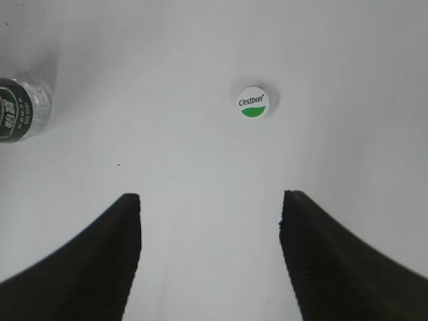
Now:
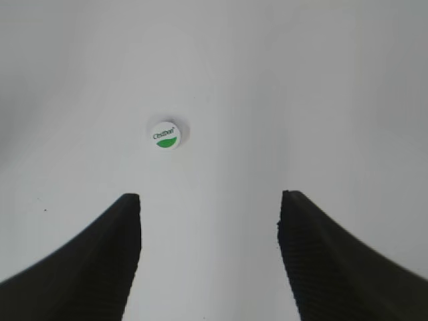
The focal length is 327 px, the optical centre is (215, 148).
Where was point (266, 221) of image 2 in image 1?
[351, 214]
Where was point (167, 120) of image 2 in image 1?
[257, 85]
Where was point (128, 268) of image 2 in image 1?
on the gripper
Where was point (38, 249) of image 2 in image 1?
[108, 202]
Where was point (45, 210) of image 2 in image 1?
[118, 164]
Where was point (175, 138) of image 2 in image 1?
[263, 107]
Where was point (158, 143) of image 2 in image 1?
[243, 111]
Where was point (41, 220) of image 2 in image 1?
[114, 174]
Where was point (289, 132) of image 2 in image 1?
[400, 117]
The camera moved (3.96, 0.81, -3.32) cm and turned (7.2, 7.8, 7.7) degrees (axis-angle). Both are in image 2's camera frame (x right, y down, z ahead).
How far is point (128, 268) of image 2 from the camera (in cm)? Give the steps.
Same point in image 1: it moves with the camera, so can't triangulate
Estimated depth ~ 10.4 cm
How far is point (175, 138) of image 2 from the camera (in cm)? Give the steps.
Same point in image 1: (263, 107)
Lens distortion: small
With the camera's turn undone = (263, 107) rotated by (-7.2, -7.8, -7.7) degrees = (215, 145)
Parallax in x = 215 - 175 = 40 px
Pixels from centre = 215 - 215 = 0 px
Depth = (focal length * move right - pixels from centre * move ahead) / parallax = (327 * 3.96 - 0 * (-3.32)) / 40 = (1294.92 - 0) / 40 = 1294.92 / 40 = 32.4 cm
